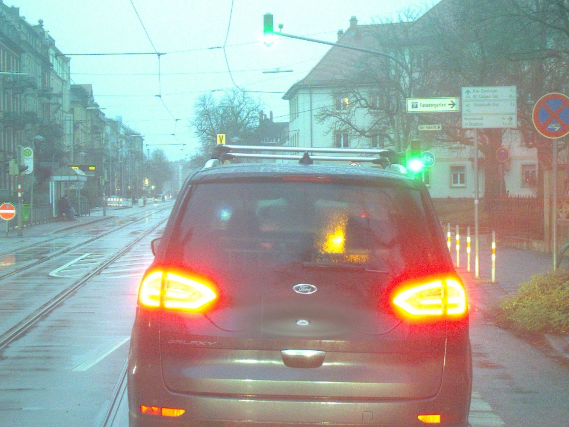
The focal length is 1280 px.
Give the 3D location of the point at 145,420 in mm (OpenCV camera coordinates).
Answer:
(-680, 999, 6232)

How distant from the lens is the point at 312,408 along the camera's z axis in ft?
19.9

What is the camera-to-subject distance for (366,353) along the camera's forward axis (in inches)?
240

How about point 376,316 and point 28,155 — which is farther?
point 28,155

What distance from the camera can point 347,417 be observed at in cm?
605

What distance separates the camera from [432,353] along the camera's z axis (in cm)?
613

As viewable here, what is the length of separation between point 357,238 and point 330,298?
0.31 m

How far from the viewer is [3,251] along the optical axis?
1836 inches

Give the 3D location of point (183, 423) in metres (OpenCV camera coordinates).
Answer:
(-0.49, 1.01, 6.15)

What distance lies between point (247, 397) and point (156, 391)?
0.45m

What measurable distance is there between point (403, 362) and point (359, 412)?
0.32 meters

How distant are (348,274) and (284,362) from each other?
1.71 feet

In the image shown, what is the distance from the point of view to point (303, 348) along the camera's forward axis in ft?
20.0

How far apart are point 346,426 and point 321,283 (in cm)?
69

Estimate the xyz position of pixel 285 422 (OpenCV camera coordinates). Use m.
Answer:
(0.01, 0.98, 6.02)

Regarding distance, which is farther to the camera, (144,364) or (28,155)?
(28,155)

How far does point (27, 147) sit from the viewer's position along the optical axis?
47101 mm

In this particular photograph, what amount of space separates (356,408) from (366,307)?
482 mm

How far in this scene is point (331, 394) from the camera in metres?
6.07

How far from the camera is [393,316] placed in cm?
604

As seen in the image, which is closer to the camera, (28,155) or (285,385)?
(285,385)
